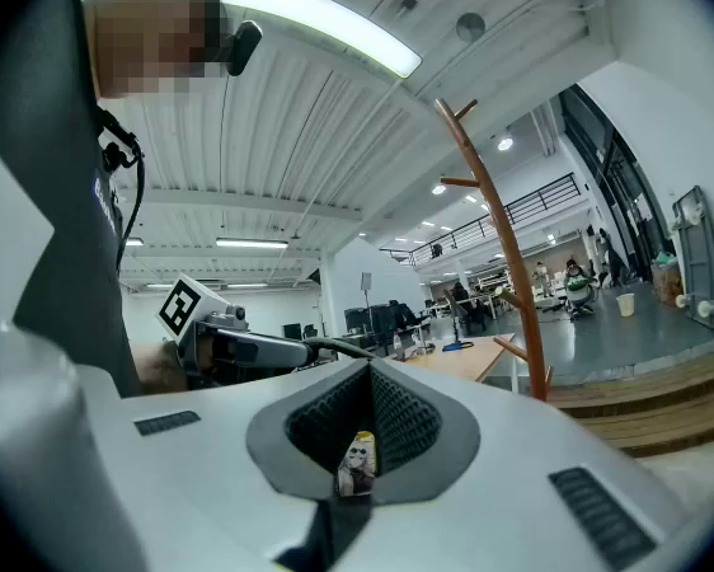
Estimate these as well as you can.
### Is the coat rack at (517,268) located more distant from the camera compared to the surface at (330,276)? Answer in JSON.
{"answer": false}

